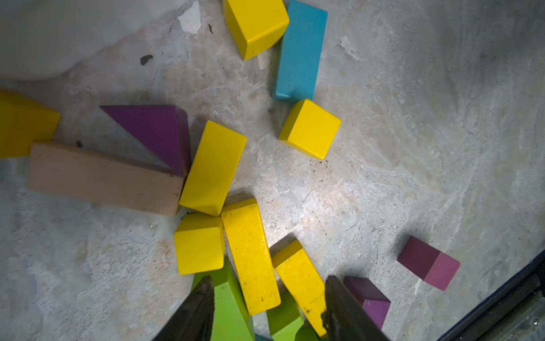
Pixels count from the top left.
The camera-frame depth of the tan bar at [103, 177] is 12.6cm.
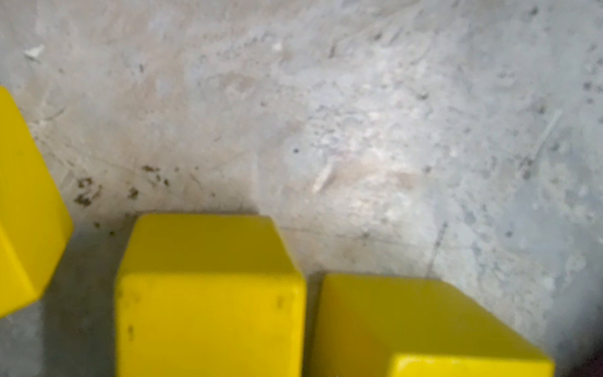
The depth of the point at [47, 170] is 7.7cm.
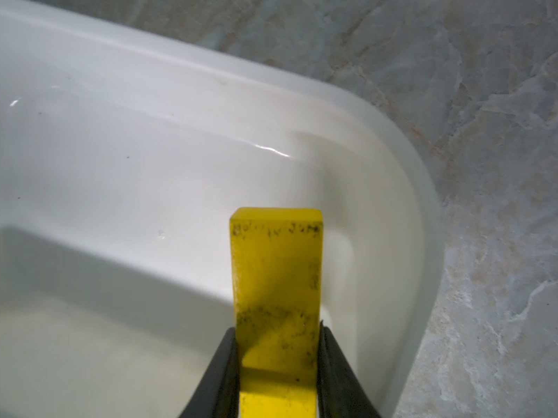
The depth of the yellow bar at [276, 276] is 7.4cm.
